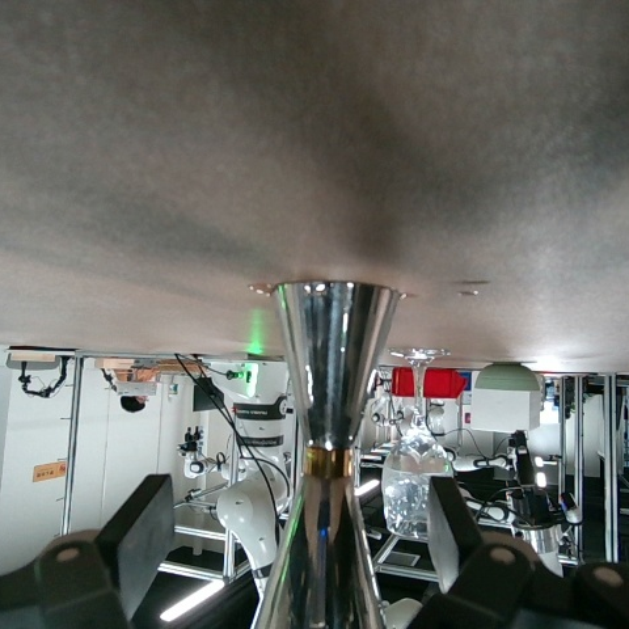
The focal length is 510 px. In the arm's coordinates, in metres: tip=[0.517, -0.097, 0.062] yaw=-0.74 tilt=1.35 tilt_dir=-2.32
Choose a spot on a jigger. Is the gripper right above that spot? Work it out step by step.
Jigger: at (334, 321)
Going straight down, the gripper lands at: (301, 456)
Offset right in the picture: about 0.010 m
Offset up in the picture: about 0.021 m
Picture right, in the arm's axes = (cos(yaw), sin(yaw)) = (cos(-0.74), sin(-0.74)) = (0.738, -0.674)
Picture up, in the arm's axes = (-sin(yaw), cos(yaw)) = (0.674, 0.738)
Move = offset right * picture right + offset up * picture up = 0.010 * (0.738, -0.674) + 0.021 * (0.674, 0.738) = (0.022, 0.009) m
Target = tip + move = (0.517, -0.097) + (0.022, 0.009) = (0.539, -0.088) m
Distance to move = sqrt(0.022^2 + 0.009^2) = 0.024 m
Lined up (within 0.02 m)? 0.024 >= 0.02, so no
